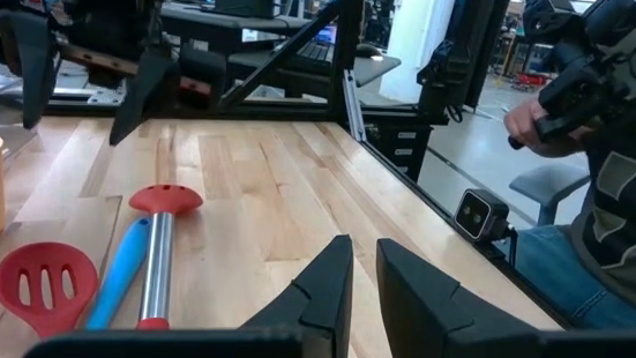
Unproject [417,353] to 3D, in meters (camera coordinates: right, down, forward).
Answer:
(0.019, 0.034, 0.071)

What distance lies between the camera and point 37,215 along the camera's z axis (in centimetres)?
36.1

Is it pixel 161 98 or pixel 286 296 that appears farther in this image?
pixel 161 98

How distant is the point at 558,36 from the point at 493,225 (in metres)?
0.202

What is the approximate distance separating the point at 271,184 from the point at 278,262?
0.159m

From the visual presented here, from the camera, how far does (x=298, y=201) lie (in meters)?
0.452

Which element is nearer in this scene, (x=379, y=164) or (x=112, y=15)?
(x=112, y=15)

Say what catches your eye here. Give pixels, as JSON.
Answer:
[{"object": "seated person", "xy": [634, 162]}]

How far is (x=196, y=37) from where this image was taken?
0.990m

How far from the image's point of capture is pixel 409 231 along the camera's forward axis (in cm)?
42.3

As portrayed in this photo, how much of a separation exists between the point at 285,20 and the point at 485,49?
0.583 metres

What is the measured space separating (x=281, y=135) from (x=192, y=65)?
0.338m

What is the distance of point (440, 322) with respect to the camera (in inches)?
2.36

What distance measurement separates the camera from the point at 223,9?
1066 millimetres

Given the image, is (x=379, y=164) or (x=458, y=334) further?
(x=379, y=164)

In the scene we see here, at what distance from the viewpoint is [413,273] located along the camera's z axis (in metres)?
0.080

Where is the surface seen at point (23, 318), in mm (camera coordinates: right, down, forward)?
(-176, 84, 226)

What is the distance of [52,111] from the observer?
0.603 meters
